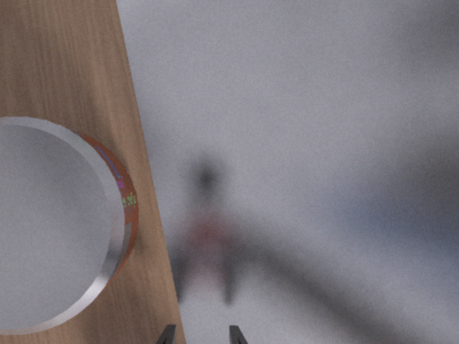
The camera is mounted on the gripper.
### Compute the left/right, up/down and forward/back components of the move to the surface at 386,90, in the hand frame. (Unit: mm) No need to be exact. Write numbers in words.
Right: ninety-three millimetres, then up: one hundred ten millimetres, then forward: twenty-three millimetres.

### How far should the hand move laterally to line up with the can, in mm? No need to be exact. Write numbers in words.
Left: sixty millimetres.

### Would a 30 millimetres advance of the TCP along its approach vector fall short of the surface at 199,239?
No.

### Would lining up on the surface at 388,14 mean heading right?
Yes.

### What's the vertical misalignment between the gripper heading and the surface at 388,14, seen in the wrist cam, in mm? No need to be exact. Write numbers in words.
Up: one hundred forty-nine millimetres.

